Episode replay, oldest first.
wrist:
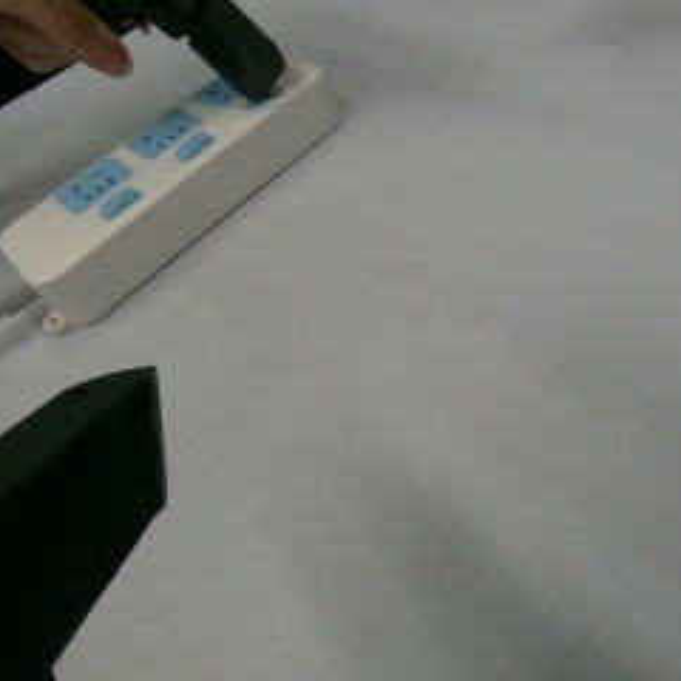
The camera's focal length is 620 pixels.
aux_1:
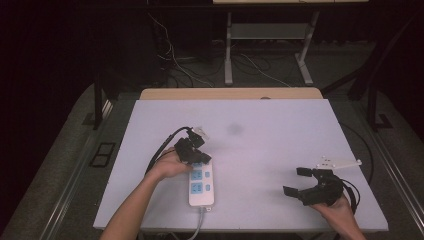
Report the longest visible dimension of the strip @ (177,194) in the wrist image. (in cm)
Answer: Roughly 16.0 cm at its longest.
